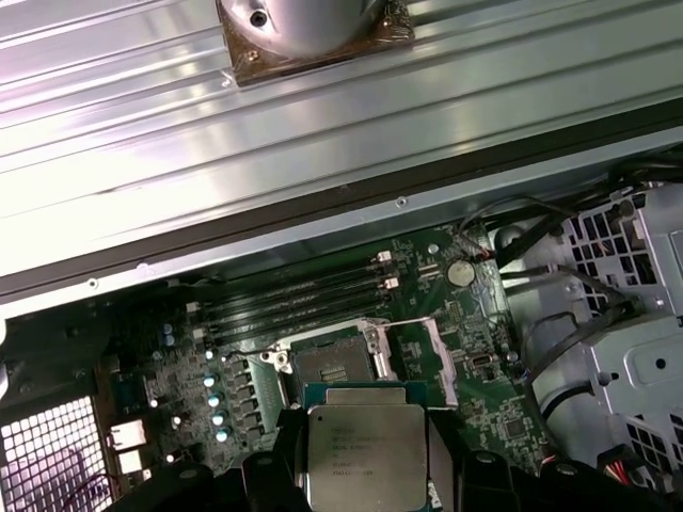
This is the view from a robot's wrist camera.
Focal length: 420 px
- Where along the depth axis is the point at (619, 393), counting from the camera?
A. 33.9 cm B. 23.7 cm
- B
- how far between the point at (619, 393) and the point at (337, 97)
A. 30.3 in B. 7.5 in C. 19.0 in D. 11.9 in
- D
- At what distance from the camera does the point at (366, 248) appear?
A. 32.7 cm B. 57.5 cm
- A
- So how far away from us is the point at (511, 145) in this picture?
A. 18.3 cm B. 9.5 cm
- A
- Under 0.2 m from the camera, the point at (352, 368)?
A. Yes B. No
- B
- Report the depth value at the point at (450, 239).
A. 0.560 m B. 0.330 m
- B
